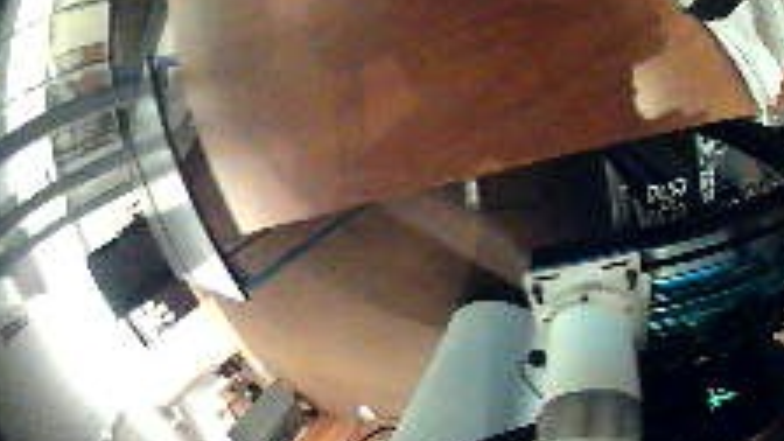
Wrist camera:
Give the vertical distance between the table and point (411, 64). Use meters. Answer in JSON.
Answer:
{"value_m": 0.000}
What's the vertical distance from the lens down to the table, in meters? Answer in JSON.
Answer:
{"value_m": 0.200}
